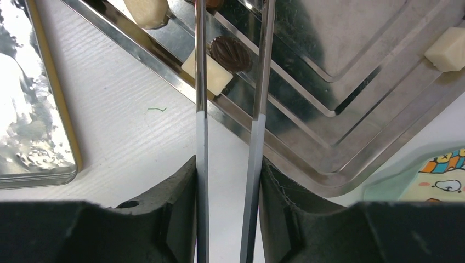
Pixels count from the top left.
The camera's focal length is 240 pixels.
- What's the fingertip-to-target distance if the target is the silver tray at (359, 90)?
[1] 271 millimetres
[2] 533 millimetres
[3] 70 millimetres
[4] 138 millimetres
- 4
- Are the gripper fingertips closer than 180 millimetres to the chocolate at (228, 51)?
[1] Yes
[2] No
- 1
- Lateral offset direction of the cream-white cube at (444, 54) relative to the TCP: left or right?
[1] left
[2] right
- 2
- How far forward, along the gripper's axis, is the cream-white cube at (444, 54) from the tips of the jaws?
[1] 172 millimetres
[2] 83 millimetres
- 2
